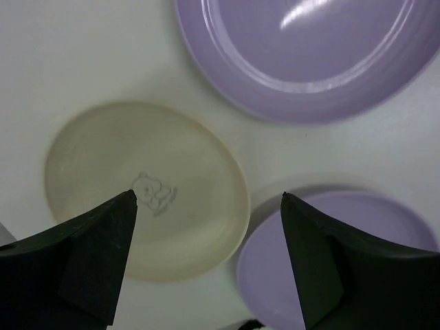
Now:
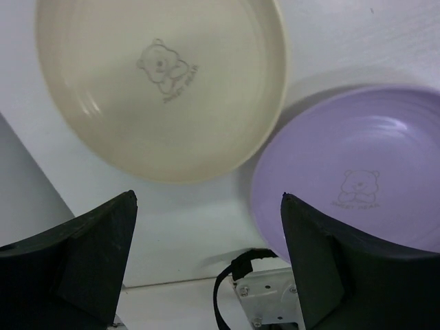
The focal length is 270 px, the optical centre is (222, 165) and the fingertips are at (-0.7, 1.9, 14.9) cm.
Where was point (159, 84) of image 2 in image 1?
[148, 203]
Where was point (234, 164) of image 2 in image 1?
[217, 264]
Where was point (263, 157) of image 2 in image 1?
[243, 251]
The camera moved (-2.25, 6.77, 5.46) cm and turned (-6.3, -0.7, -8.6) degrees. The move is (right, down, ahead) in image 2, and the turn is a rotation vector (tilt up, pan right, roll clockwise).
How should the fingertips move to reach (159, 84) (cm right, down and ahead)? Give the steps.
In image 1: (148, 203)
Lens distortion: small
Without the rotation = (148, 203) rotated by (6.3, 0.7, 8.6) degrees = (149, 162)
Parallax in y = 162 - 84 = 78 px
Pixels from centre = 162 - 165 = -3 px
Depth = (focal length · move down - pixels from centre · move ahead) / parallax = (270 · 6.77 - (-3) · 5.46) / 78 = (1827.9 - (-16.38)) / 78 = 1844.28 / 78 = 23.6 cm
Right of the camera = (x - centre x) · depth / focal length = (159 - 222) · 23.6 / 270 = -5.5 cm
Down from the camera = (y - centre y) · depth / focal length = (84 - 165) · 23.6 / 270 = -7.1 cm
Offset = (right, down, depth) - fingertips = (-5.5, -7.1, 23.6) - (-0.7, 1.9, 14.9) = (-4.8, -9.0, 8.7) cm
Is that point where the fingertips would close? no
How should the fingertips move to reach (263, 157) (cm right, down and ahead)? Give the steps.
In image 1: (243, 251)
Lens distortion: small
Without the rotation = (243, 251) rotated by (6.3, 0.7, 8.6) degrees = (235, 222)
Parallax in y = 222 - 157 = 65 px
Pixels from centre = 222 - 165 = 57 px
Depth = (focal length · move down - pixels from centre · move ahead) / parallax = (270 · 6.77 - 57 · 5.46) / 65 = (1827.9 - 311.22) / 65 = 1516.68 / 65 = 23.3 cm
Right of the camera = (x - centre x) · depth / focal length = (263 - 222) · 23.3 / 270 = 3.5 cm
Down from the camera = (y - centre y) · depth / focal length = (157 - 165) · 23.3 / 270 = -0.7 cm
Offset = (right, down, depth) - fingertips = (3.5, -0.7, 23.3) - (-0.7, 1.9, 14.9) = (4.2, -2.6, 8.4) cm
Is that point where the fingertips would close? no
